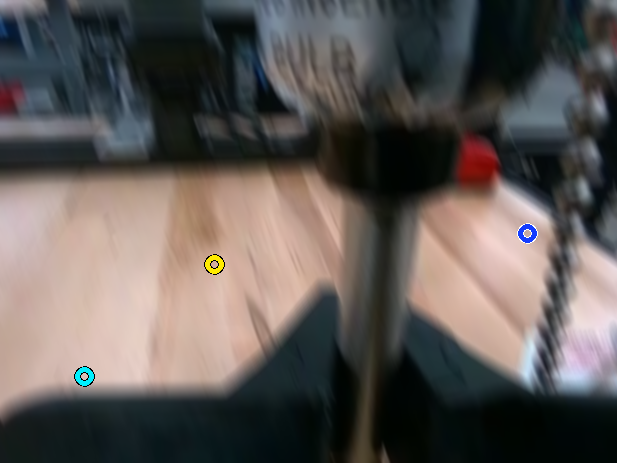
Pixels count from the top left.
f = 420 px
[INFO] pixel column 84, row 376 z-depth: 8.6 in.
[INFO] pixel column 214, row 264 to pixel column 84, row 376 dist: 4.5 in.
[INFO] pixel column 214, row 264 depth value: 12.2 in.
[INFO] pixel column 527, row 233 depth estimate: 14.5 in.
